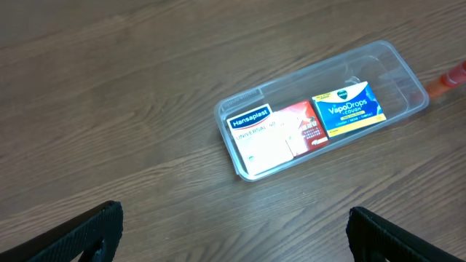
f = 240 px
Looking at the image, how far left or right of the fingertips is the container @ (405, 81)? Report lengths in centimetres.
28.1 cm to the right.
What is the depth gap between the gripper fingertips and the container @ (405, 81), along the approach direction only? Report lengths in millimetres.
Roughly 310 mm.
